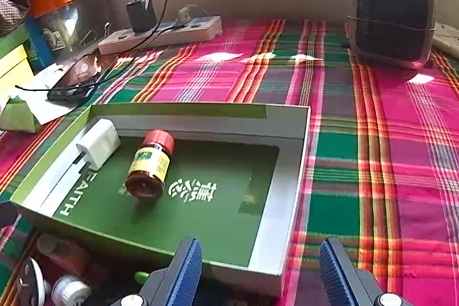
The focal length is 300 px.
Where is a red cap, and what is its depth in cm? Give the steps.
Location: (162, 137)
Opposite edges: (145, 134), (174, 146)
Size in pixels = √((174 − 145)² + (146 − 134)²) = 31 px
Real size ≈ 2.6 cm
Depth = focal length × real size ÷ size in pixels = 300 × 2.6 ÷ 31 = 25.2 cm
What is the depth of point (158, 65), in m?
0.420
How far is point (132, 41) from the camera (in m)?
0.493
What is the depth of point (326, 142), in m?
0.260
